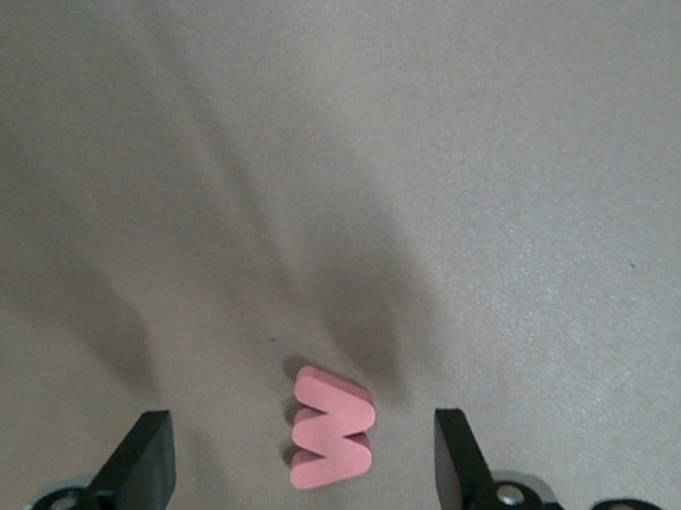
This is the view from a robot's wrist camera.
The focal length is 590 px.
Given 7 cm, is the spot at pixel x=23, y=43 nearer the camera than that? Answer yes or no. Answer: no
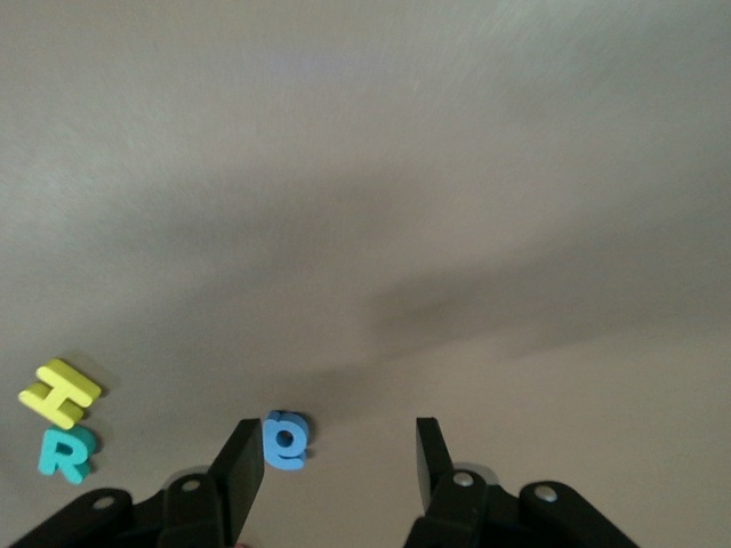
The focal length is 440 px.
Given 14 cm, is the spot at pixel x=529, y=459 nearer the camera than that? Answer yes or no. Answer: no
